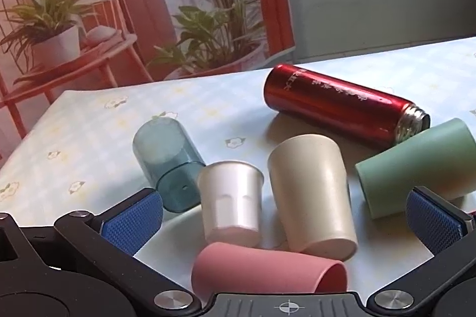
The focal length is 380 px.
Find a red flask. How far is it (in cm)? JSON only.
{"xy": [342, 103], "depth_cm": 38.9}
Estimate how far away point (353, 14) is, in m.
1.45
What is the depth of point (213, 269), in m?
0.25
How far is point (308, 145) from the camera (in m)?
0.32
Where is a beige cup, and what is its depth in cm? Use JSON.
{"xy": [314, 197], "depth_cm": 28.5}
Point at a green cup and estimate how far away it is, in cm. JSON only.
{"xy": [422, 168], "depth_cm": 28.8}
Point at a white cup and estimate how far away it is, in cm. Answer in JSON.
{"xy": [231, 200], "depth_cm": 30.4}
